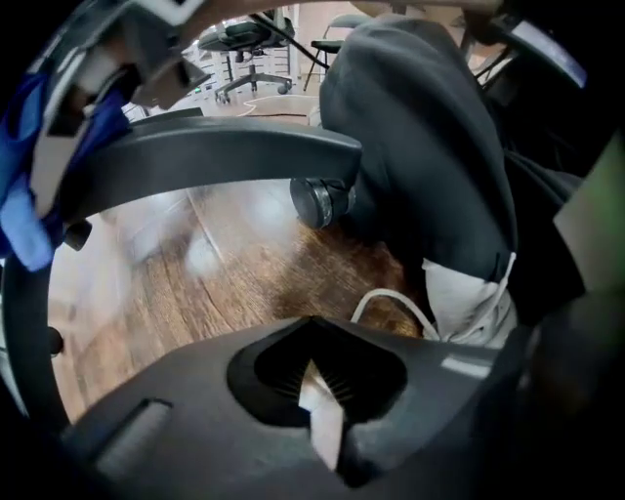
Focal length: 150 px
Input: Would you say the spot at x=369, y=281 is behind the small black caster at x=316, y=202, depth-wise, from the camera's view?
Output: Yes.
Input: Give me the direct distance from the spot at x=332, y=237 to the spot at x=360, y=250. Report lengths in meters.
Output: 0.035 m.
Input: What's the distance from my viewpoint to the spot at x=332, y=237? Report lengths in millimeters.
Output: 164 mm.
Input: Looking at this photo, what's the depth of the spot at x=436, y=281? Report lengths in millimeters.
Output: 99 mm.
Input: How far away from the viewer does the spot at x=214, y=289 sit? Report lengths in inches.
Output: 5.0 in.
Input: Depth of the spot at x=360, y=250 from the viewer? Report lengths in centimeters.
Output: 15.9 cm.
